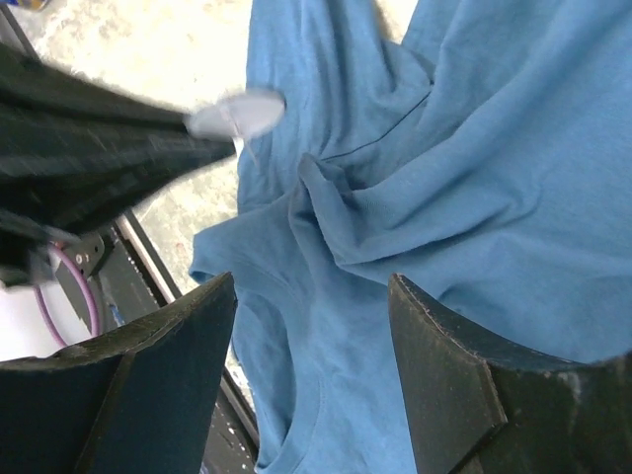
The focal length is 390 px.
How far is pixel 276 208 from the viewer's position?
9.69 inches

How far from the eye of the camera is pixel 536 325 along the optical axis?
0.205 m

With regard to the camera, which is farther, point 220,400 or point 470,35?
point 220,400

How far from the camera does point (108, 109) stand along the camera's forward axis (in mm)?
139

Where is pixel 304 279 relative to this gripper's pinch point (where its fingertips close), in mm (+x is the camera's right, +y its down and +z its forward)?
(-8, 12, 111)

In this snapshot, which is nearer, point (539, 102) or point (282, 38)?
point (539, 102)

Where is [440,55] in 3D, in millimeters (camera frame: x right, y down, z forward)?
(58, -89, 192)

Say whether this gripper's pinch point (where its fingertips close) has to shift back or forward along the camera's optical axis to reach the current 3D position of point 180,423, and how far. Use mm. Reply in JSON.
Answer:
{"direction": "back", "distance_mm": 55}

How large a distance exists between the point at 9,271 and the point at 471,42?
22.8 centimetres

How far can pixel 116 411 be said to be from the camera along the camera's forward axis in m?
0.066

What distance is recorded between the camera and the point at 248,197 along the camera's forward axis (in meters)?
0.277

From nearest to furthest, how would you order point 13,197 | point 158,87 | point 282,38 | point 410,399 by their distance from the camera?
point 410,399 < point 13,197 < point 282,38 < point 158,87

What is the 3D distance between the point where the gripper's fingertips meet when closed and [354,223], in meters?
0.050

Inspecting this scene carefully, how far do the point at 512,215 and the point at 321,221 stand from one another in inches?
3.86

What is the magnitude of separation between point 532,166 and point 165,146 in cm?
17.5

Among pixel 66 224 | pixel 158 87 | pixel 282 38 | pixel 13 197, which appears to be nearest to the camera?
pixel 13 197

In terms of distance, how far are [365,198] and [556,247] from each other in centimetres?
9.4

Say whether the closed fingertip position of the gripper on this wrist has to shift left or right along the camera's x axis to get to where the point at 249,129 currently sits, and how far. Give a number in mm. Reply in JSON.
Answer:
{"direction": "left", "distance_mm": 28}

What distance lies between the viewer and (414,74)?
8.11 inches

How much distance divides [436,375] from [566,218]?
5.96 inches

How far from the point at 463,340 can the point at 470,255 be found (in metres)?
0.118

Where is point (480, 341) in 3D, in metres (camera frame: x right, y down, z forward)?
(0.034, 0.023, 0.083)

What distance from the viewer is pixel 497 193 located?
0.644ft

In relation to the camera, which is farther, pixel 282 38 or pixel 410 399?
pixel 282 38

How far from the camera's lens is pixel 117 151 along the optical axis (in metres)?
0.138

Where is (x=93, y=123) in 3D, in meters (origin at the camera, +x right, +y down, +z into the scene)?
(-0.081, -0.039, 0.135)

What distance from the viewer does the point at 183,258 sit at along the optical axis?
344 millimetres
